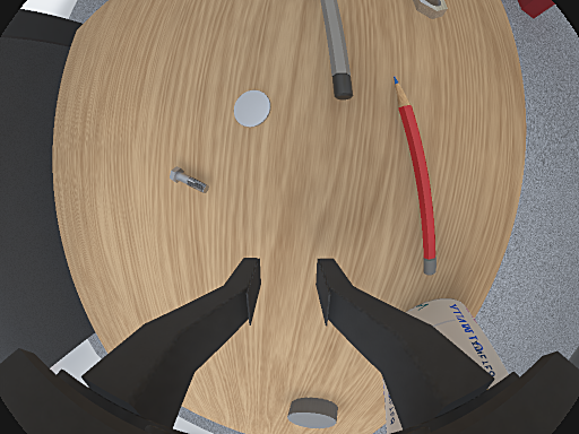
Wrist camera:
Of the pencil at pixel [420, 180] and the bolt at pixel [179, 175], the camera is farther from the bolt.
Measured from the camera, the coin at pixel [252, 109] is 10.8 cm away.
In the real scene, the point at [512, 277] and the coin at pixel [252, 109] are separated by 147.0 cm, point to point.
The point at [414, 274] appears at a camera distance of 11.2 cm.
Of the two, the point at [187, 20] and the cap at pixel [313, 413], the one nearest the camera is the point at [187, 20].
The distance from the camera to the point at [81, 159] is 16.2 cm.
